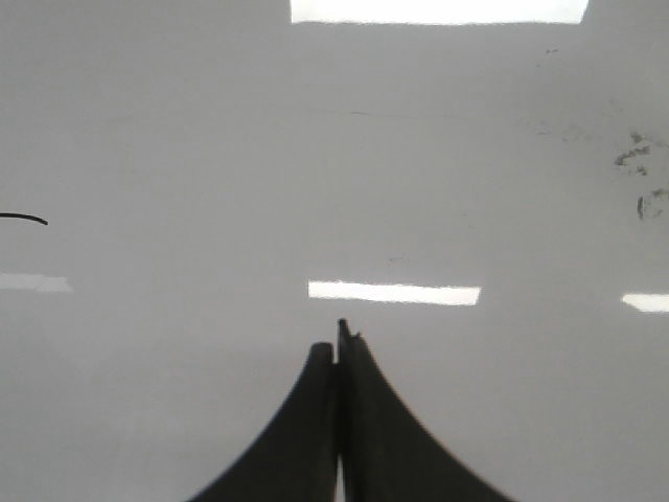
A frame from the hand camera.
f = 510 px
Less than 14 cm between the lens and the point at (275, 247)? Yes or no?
No.
